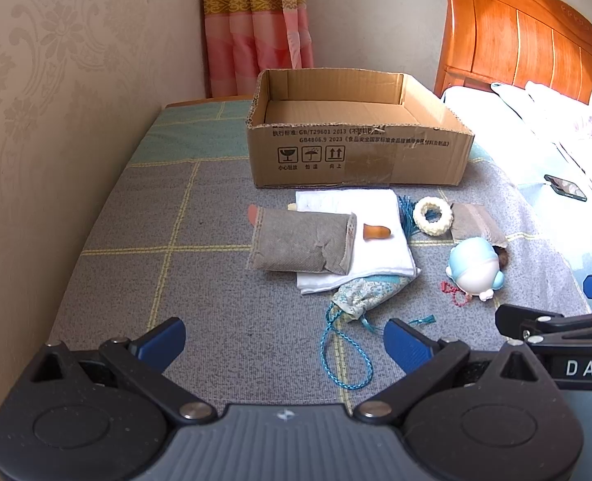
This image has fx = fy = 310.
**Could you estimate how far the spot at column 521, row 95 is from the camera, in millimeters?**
around 857 millimeters

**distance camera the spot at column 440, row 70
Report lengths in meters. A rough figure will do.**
around 1.05 meters

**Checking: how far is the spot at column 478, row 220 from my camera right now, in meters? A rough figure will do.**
around 0.27 meters

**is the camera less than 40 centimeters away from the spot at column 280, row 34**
no

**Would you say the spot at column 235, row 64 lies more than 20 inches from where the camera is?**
yes

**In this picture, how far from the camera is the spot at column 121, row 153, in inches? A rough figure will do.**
around 15 inches

